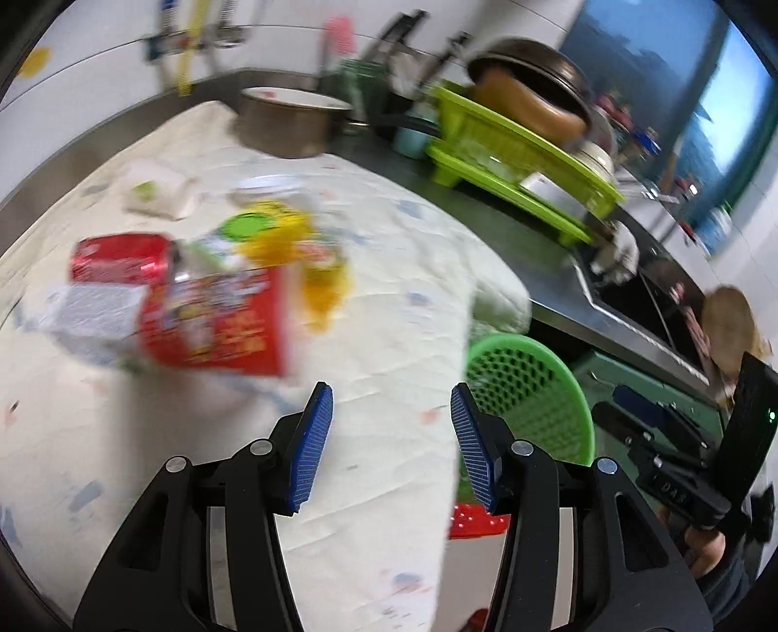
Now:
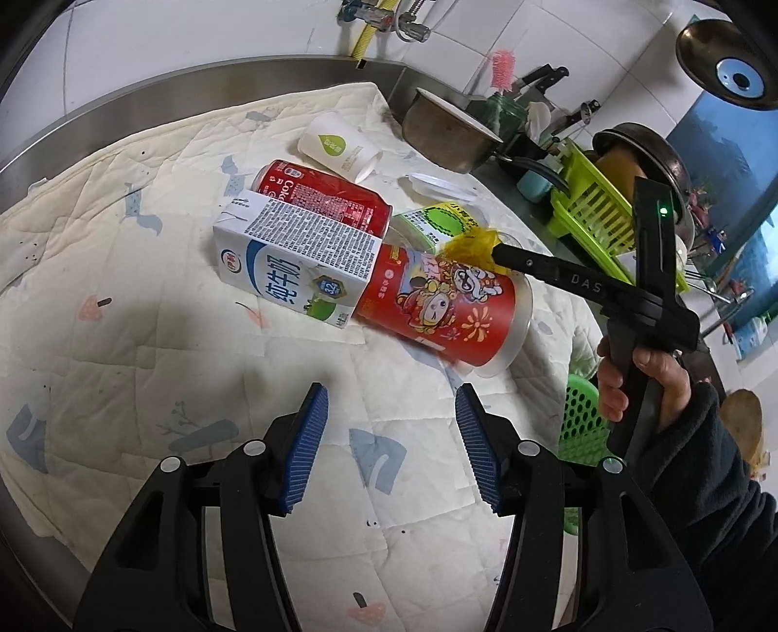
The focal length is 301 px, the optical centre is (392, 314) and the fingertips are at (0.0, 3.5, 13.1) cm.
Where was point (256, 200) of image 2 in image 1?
[62, 291]
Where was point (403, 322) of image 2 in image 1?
[178, 359]
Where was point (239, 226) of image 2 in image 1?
[49, 321]
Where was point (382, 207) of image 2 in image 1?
[161, 248]
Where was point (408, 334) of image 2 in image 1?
[196, 367]
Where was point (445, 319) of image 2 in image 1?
[216, 340]
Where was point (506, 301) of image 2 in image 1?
[274, 295]
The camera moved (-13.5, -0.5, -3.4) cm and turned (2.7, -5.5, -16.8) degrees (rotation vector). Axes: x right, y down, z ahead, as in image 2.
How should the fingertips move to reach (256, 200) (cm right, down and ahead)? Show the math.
Match in image 1: (62, 291)
Lens distortion: too large to triangulate
Estimated depth ≈ 17.8 cm
Right of the camera ≈ -9.2 cm
Down from the camera ≈ -7.7 cm
Offset = (right, down, depth) - fingertips = (-9.2, -7.7, 17.8) - (0.0, 3.5, 13.1) = (-9.2, -11.2, 4.7) cm
Between the fingers? no
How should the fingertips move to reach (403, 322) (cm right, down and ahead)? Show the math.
Match in image 1: (178, 359)
Lens distortion: too large to triangulate
Estimated depth ≈ 21.0 cm
Right of the camera = (x - centre x) × depth / focal length = (403 - 392) × 21.0 / 301 = 0.8 cm
Down from the camera = (y - centre y) × depth / focal length = (322 - 314) × 21.0 / 301 = 0.6 cm
Offset = (right, down, depth) - fingertips = (0.8, 0.6, 21.0) - (0.0, 3.5, 13.1) = (0.8, -2.9, 7.9) cm
Between the fingers? no
